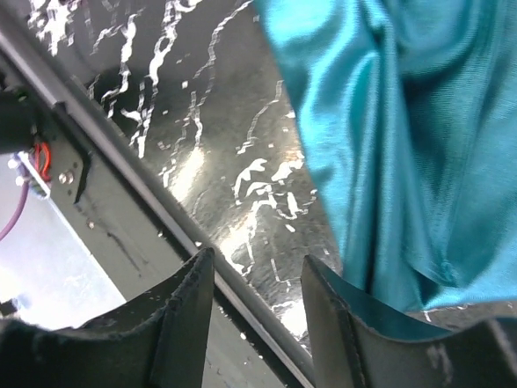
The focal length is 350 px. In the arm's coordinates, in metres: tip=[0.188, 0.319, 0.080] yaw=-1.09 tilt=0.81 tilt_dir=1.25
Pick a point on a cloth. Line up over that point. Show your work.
Cloth: at (411, 92)
Where the gripper would land: (324, 217)
Gap right in the image ≈ 0.042 m
Gap up in the image ≈ 0.068 m
Image right, in the arm's axes = (cos(yaw), sin(yaw)) = (cos(-1.09), sin(-1.09)) = (0.462, -0.887)
Image up, in the arm's axes = (-sin(yaw), cos(yaw)) = (0.887, 0.462)
Move = gap right × image right + gap up × image up = 0.042 × (0.462, -0.887) + 0.068 × (0.887, 0.462) = (0.080, -0.006) m
New position = tip + move = (0.188, 0.319) + (0.080, -0.006) = (0.268, 0.313) m
Length of the move = √(0.080² + (-0.006)²) = 0.080 m
Lined up before moving (within 0.02 m)? 0.080 ≥ 0.02, so no
